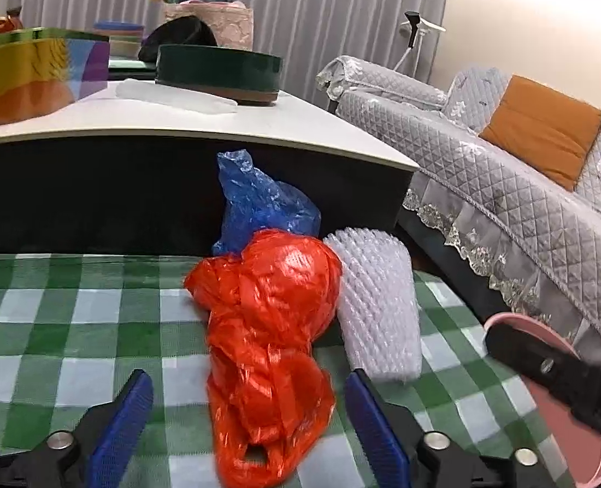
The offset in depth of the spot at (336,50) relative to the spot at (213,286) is 171.2 cm.
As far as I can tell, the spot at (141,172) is 19.4 cm from the camera.
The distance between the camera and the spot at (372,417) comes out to 8.3 cm.
